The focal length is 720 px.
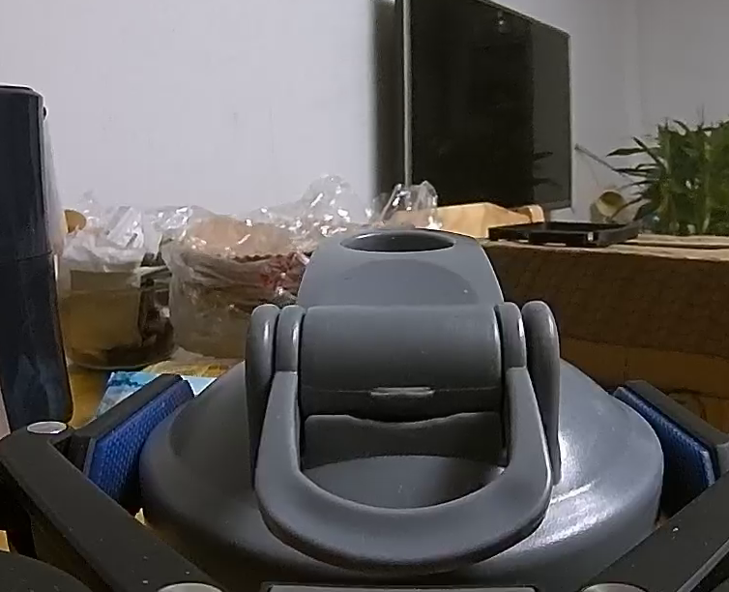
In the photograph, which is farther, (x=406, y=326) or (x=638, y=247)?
(x=638, y=247)

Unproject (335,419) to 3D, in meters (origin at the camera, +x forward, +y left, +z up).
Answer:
(0.096, 0.004, -0.017)

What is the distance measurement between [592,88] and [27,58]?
2.224 metres

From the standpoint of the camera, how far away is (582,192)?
8.433 ft

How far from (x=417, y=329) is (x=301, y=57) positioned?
4.479ft

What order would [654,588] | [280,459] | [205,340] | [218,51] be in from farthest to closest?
[218,51] → [205,340] → [280,459] → [654,588]

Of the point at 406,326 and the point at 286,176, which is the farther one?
the point at 286,176

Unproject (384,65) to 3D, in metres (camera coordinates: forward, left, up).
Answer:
(1.593, -0.043, 0.526)

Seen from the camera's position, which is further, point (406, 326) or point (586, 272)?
point (586, 272)

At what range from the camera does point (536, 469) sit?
0.081m

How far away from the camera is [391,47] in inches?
63.12

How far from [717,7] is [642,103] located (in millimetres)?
583

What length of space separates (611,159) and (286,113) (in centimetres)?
183.8

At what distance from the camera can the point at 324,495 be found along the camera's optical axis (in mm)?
86

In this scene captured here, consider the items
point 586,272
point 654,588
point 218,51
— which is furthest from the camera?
point 218,51

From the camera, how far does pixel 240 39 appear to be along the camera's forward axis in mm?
1234

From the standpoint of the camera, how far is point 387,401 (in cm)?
9.4

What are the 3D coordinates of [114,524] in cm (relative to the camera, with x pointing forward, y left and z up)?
(7.9, 2.9, -2.7)

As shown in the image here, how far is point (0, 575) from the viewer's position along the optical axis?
0.066 meters

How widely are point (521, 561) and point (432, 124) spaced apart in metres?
1.587

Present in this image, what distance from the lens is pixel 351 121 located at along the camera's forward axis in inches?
59.82

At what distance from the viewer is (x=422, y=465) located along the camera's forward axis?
0.301 ft

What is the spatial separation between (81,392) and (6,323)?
7.81 inches
